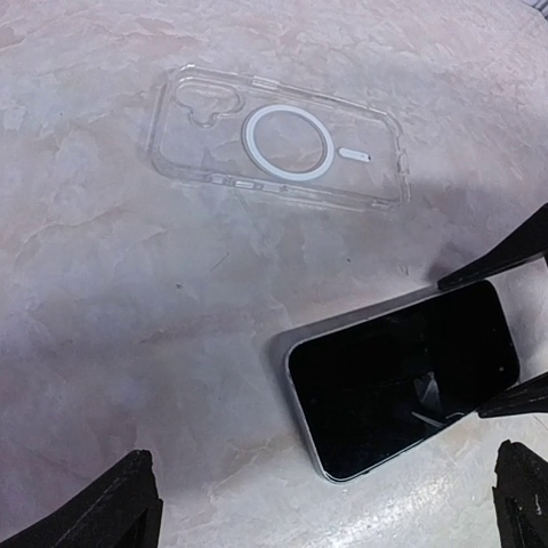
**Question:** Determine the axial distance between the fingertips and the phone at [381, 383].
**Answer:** 0.088 m

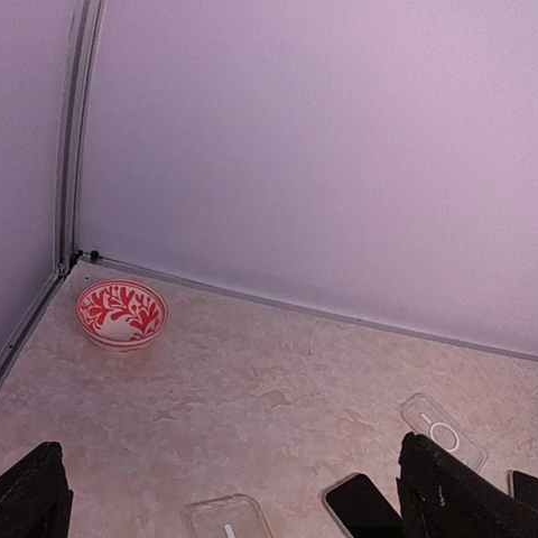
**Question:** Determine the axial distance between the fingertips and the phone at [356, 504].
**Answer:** 0.156 m

